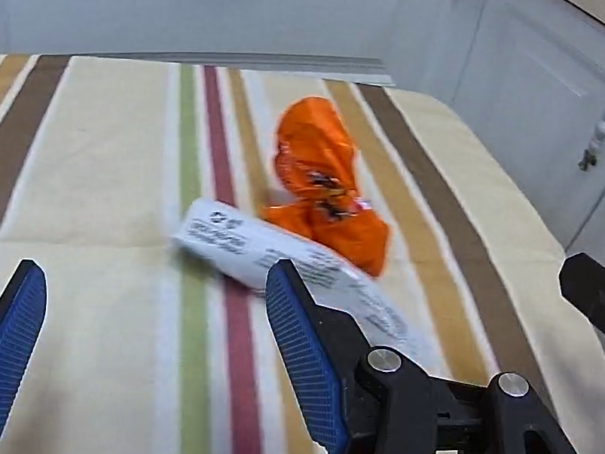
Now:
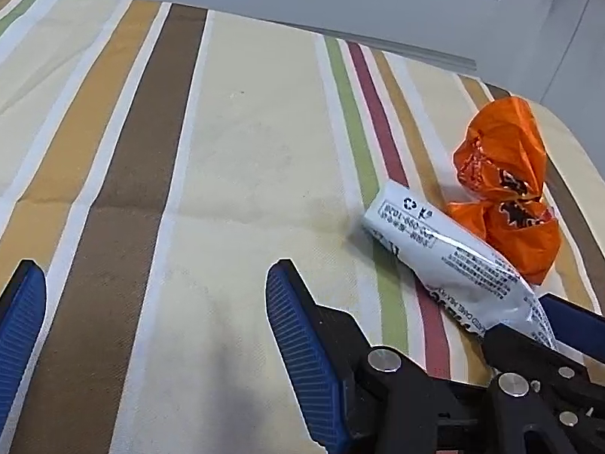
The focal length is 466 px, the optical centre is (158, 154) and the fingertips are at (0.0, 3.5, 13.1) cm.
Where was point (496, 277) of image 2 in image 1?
[317, 270]
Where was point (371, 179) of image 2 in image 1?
[194, 193]
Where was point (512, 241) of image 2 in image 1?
[331, 237]
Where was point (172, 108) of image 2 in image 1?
[18, 150]
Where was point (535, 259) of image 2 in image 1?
[355, 252]
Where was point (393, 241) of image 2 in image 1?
[204, 252]
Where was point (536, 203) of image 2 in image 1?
[345, 197]
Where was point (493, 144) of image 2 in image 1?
[300, 145]
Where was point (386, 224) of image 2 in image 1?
[193, 238]
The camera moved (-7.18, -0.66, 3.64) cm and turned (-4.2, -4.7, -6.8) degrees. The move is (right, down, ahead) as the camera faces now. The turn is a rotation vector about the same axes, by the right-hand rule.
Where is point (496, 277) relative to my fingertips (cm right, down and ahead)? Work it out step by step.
In image 1: (317, 270)
Lens distortion: too large to triangulate
Depth by eye ≈ 15.0 cm
Right of the camera ≈ 14.0 cm
Down from the camera ≈ 5.1 cm
From the fingertips = (right, down, depth) - fingertips = (14.0, 5.1, 15.0) - (0.0, 3.5, 13.1) = (14.0, 1.6, 1.9) cm
Between the fingers? no
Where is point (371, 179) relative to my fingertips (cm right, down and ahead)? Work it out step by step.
In image 1: (194, 193)
Lens distortion: too large to triangulate
Depth by eye ≈ 22.8 cm
Right of the camera ≈ 11.2 cm
Down from the camera ≈ 1.3 cm
From the fingertips = (right, down, depth) - fingertips = (11.2, 1.3, 22.8) - (0.0, 3.5, 13.1) = (11.2, -2.2, 9.7) cm
Between the fingers? no
